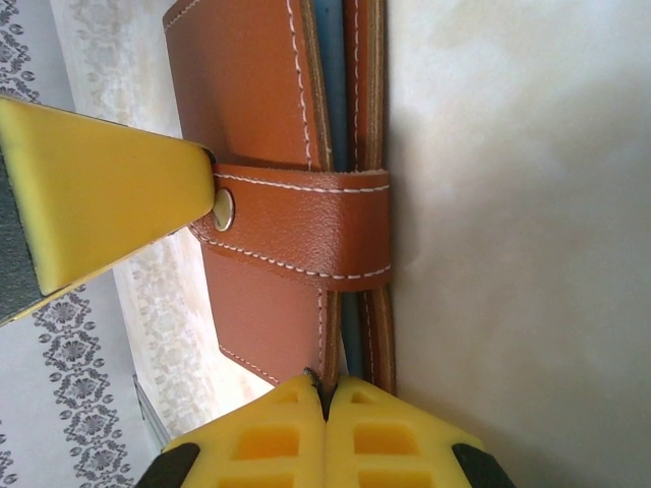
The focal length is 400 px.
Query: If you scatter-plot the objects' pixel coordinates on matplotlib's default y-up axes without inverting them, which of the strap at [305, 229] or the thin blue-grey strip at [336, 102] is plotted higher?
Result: the strap
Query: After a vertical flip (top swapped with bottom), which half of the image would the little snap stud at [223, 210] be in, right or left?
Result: left
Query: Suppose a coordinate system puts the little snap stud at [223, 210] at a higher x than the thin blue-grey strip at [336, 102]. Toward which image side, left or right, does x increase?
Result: left
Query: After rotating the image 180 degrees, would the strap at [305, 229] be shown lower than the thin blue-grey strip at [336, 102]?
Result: no
